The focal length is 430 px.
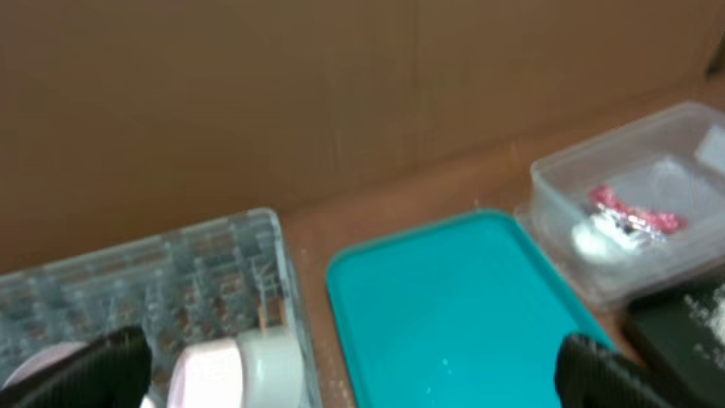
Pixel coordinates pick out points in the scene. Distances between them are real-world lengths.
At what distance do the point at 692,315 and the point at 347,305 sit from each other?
1.418 feet

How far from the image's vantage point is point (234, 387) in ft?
1.325

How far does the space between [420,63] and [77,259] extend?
0.564 m

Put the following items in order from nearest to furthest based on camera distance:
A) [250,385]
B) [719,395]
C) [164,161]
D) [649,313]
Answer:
[250,385]
[719,395]
[649,313]
[164,161]

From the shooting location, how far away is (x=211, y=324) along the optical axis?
56.9cm

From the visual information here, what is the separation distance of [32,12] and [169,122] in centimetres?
18.4

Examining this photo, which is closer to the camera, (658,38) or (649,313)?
(649,313)

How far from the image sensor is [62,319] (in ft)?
1.899

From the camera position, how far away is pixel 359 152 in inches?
28.01

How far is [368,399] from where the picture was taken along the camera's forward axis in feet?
1.624

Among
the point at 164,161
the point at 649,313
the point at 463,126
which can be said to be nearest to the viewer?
the point at 649,313

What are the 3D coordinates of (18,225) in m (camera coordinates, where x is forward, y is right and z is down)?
(0.596, -0.494, 0.031)

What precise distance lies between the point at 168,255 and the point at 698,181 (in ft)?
2.690

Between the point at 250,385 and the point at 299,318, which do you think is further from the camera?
the point at 299,318

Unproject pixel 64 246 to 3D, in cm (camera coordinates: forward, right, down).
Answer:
(64.3, -46.0, 6.6)

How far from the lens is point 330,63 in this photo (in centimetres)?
58.9

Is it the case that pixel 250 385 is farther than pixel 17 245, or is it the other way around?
pixel 17 245

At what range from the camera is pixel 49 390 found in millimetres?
65

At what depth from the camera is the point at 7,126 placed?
1.657ft

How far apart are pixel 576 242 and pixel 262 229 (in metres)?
0.423

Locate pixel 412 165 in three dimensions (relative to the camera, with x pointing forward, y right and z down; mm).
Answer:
(776, 91, -70)

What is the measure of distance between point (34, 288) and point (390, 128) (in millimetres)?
569

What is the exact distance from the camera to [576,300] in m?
0.546
